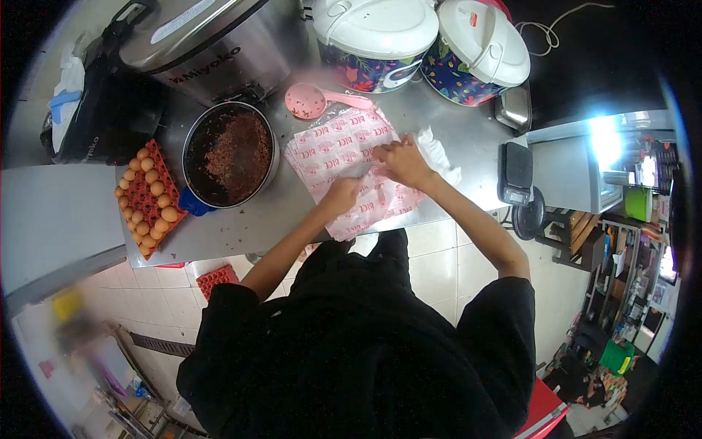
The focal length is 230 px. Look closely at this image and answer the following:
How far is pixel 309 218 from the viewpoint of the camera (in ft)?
1.398

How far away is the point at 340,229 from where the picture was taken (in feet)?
1.794

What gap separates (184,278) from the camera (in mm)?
1375

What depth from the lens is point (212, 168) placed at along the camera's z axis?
1.694ft

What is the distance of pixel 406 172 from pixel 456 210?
11.1 centimetres

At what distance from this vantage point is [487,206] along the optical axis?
0.553m

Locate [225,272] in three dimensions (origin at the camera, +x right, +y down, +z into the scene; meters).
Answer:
(-0.738, 0.322, 1.267)

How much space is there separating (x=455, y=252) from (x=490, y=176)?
3.213 feet

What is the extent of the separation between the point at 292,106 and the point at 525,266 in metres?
0.591

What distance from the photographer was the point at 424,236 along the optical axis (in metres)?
1.460

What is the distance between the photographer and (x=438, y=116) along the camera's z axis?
0.522 metres

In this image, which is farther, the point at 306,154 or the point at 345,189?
the point at 306,154

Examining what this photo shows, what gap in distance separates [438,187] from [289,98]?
1.305ft

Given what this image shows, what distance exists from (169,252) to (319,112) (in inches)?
24.70

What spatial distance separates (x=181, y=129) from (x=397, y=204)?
0.652 metres

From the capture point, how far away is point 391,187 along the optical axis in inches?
19.70

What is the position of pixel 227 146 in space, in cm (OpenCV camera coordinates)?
(-30.0, -19.7, 51.2)

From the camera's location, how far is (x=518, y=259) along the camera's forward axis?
0.906 ft

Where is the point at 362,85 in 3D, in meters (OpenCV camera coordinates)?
(0.046, -0.310, 0.448)

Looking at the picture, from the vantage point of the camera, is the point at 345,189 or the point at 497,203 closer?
the point at 345,189
